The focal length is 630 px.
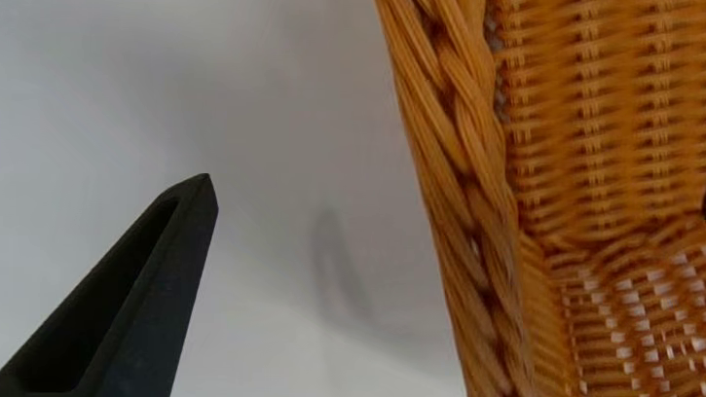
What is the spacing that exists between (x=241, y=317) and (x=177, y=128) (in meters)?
0.067

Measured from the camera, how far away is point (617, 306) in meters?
0.193

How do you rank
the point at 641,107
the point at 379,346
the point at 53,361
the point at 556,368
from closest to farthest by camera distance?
1. the point at 53,361
2. the point at 556,368
3. the point at 641,107
4. the point at 379,346

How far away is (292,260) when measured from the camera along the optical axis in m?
0.211

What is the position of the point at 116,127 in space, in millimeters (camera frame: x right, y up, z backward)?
(-66, 20, -188)

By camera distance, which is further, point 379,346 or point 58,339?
point 379,346

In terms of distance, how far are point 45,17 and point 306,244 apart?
3.80 inches

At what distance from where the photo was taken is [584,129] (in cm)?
19.7

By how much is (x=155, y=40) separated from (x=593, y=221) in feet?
0.484

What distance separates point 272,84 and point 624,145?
0.114m

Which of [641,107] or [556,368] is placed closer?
[556,368]

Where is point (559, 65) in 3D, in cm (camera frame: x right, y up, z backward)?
(6.4, 4.1, -19.0)

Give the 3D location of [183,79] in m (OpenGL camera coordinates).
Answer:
(-0.047, 0.034, -0.185)

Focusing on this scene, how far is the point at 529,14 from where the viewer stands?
183 millimetres

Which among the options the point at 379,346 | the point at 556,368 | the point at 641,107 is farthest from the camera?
the point at 379,346

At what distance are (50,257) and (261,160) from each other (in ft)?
0.228

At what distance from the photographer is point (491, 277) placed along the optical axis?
125 millimetres

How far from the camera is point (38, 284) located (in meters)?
0.202

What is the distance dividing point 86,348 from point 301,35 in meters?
0.121

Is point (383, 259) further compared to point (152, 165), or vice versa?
point (383, 259)

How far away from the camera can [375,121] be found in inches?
7.78

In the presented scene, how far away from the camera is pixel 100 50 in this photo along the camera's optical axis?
180 mm

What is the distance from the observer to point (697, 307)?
0.612ft
